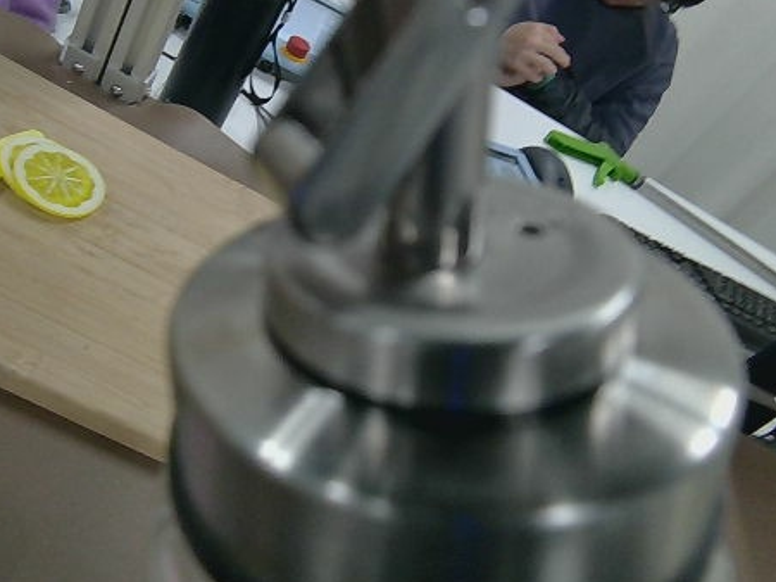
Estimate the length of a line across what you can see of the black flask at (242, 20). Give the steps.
True span ≈ 6.7 cm
Endpoints: (204, 1), (270, 34)
Span in pixels = sqrt((270 - 204)^2 + (34 - 1)^2) = 74 px
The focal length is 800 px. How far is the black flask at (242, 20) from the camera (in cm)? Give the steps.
Distance from the camera = focal length * true span / span in pixels = 800 * 6.7 / 74 = 72.4 cm
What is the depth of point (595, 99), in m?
1.483
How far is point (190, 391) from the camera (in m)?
0.138
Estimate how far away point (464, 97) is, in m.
0.125
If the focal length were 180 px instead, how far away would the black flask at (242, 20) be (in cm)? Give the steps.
Distance from the camera = focal length * true span / span in pixels = 180 * 6.7 / 74 = 16.3 cm
